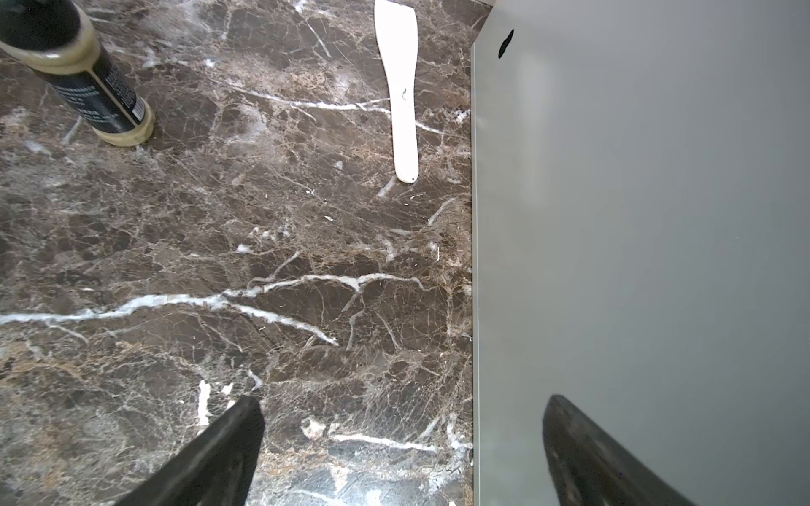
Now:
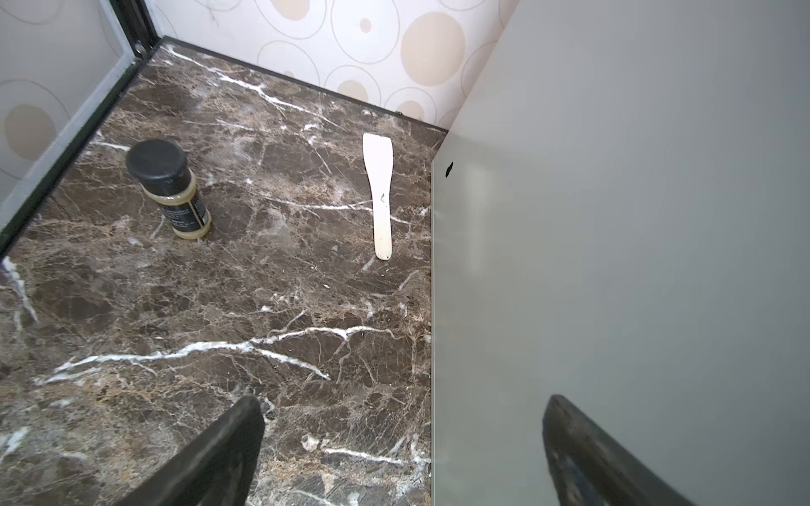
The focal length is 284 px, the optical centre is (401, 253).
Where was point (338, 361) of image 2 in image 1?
[348, 320]
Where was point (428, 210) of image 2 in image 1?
[467, 115]
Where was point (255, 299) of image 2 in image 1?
[227, 235]
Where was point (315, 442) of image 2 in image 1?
[321, 427]
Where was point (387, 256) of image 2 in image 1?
[413, 177]
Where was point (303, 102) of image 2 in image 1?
out of view
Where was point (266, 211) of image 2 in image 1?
[237, 108]
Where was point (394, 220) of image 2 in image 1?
[420, 128]
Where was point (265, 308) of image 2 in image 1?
[242, 247]
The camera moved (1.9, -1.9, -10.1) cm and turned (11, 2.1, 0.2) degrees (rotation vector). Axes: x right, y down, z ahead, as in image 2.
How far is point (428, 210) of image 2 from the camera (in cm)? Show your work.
Same point in image 1: (467, 115)
Lens distortion: small, but non-square pixels can throw off triangulation
Depth by eye ≈ 44.5 cm
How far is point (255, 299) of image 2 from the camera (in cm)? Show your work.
Same point in image 1: (227, 235)
Lens distortion: small
Corrected for the turn = (227, 235) rotated by (-11, -2.1, -0.2) degrees = (211, 291)
Disparity in x = 211 - 255 = -44 px
Pixels from centre = 211 - 401 = -190 px
Depth = (focal length × move right - pixels from centre × move ahead) / disparity = (284 × 1.9 - (-190) × (-10.1)) / (-44) = (539.6 - 1919) / (-44) = -1379.4 / (-44) = 31.4 cm
